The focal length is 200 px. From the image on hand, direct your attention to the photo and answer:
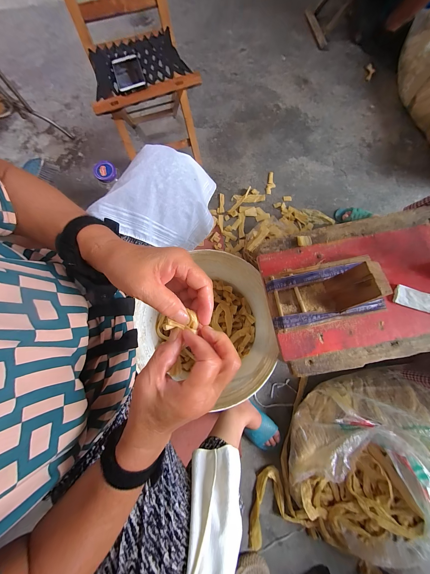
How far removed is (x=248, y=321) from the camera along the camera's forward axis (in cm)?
59.6

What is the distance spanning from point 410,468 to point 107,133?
156.4cm

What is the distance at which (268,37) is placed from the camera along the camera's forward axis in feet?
3.409

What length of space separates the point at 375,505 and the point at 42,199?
100.9 centimetres

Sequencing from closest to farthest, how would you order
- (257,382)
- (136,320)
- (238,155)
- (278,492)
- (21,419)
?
1. (21,419)
2. (257,382)
3. (136,320)
4. (278,492)
5. (238,155)

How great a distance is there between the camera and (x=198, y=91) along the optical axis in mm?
948

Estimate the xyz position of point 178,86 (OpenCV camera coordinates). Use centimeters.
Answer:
(-10.3, -57.1, 58.0)

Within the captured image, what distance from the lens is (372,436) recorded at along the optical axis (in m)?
0.536

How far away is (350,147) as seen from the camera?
886 millimetres

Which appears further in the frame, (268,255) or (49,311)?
(268,255)

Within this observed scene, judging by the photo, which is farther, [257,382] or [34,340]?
[257,382]

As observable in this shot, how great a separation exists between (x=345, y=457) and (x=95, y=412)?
612 millimetres

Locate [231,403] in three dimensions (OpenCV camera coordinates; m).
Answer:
(0.029, 0.206, 0.359)

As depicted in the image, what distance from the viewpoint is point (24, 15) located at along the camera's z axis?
1.059 metres

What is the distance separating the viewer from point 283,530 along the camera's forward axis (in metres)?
0.627

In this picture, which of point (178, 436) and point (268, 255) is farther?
point (178, 436)

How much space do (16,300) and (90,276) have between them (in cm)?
7.3

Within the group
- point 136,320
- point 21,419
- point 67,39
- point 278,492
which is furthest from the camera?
point 67,39

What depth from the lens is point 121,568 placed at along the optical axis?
0.856 ft

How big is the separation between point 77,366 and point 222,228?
2.269 ft

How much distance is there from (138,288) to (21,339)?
0.119 metres

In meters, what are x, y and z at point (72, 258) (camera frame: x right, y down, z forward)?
(-0.159, -0.032, 0.227)

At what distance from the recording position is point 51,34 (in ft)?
3.400
